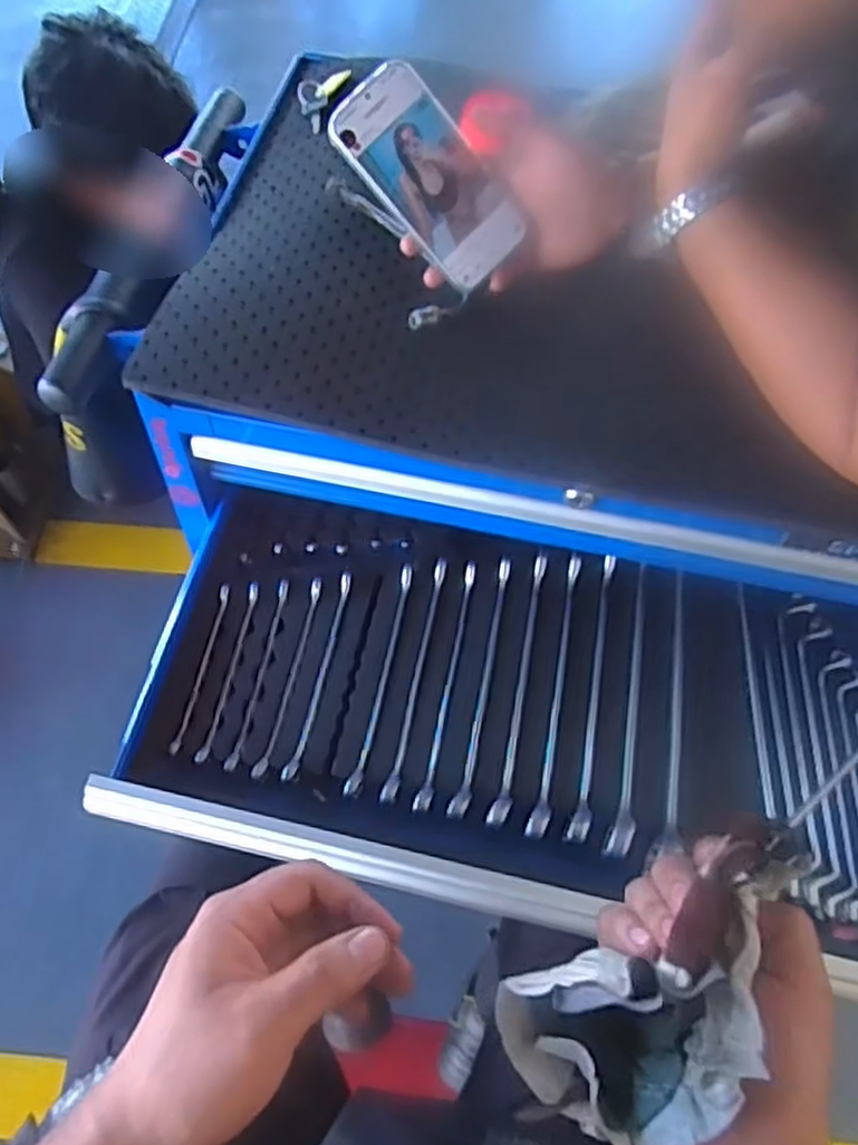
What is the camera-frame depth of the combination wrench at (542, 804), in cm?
63.3
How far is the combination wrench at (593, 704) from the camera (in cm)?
63.4
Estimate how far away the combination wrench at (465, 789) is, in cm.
63.7
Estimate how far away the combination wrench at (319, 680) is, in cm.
64.5
